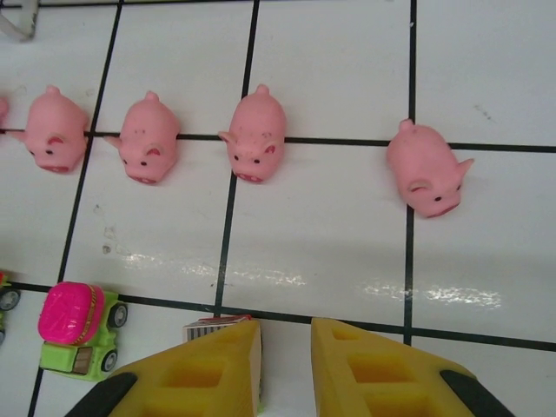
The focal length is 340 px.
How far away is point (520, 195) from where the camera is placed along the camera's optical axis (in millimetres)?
178

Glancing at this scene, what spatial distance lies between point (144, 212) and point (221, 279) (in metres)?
0.063

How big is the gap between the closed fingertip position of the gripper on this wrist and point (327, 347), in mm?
23

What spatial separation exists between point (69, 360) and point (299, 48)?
21.4cm

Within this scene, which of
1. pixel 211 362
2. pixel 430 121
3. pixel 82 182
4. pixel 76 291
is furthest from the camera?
pixel 82 182

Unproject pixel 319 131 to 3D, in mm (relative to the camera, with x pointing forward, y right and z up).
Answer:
(201, 24, 47)

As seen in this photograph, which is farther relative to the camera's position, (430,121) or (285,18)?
(285,18)

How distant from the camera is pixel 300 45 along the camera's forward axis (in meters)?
0.215

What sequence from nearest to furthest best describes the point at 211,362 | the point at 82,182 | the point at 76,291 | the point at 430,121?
1. the point at 211,362
2. the point at 76,291
3. the point at 430,121
4. the point at 82,182

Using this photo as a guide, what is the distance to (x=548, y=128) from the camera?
18.3 cm

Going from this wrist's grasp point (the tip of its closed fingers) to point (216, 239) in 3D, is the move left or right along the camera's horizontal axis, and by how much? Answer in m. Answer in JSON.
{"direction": "left", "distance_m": 0.037}

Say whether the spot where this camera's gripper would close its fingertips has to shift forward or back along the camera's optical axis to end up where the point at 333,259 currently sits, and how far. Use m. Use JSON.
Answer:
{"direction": "forward", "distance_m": 0.092}

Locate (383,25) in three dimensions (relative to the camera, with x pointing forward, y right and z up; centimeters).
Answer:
(21.0, 6.5, 11.5)

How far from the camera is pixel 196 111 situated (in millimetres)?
216

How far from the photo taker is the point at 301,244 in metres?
0.189

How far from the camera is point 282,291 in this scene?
185 mm

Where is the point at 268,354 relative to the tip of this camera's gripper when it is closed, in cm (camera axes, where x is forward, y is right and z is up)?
(8.6, -0.7, -4.0)

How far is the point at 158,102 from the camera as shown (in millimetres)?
196

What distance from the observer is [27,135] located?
200 mm

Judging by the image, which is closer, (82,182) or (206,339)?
(206,339)

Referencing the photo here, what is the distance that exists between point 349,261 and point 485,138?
0.330 ft

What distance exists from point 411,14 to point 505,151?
0.331 feet

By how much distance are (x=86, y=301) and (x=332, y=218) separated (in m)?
0.132

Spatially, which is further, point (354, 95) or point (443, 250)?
point (354, 95)

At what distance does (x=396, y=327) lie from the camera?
173 millimetres

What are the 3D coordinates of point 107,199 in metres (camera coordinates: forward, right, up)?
(0.212, -0.106, 0.008)

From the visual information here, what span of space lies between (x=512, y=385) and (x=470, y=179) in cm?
10.2
